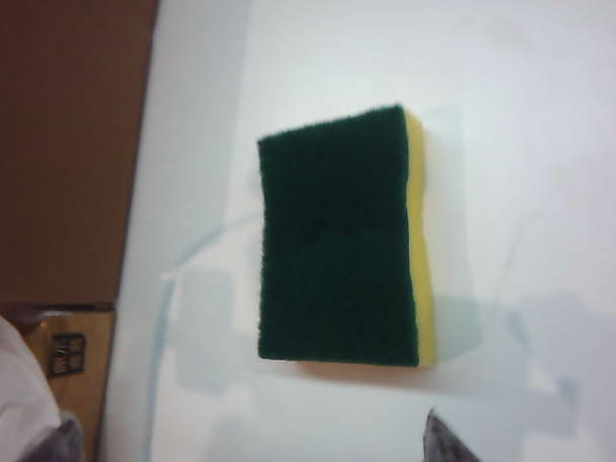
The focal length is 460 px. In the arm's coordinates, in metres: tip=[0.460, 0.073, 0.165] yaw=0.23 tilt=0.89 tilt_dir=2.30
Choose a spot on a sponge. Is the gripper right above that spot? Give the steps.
Sponge: at (347, 289)
Spot straight below the gripper: (422, 380)
Gap right in the image: about -0.020 m
Gap up in the image: about 0.037 m
Image right, in the arm's axes = (cos(yaw), sin(yaw)) = (cos(0.23), sin(0.23)) = (0.974, 0.228)
Image up, in the arm's axes = (-sin(yaw), cos(yaw)) = (-0.228, 0.974)
Move = gap right * image right + gap up * image up = -0.020 * (0.974, 0.228) + 0.037 * (-0.228, 0.974) = (-0.028, 0.031) m
Goal = tip + move = (0.460, 0.073) + (-0.028, 0.031) = (0.432, 0.104) m
Distance to move = sqrt((-0.028)^2 + 0.031^2) = 0.042 m
Lined up (within 0.02 m)? 0.042 >= 0.02, so no
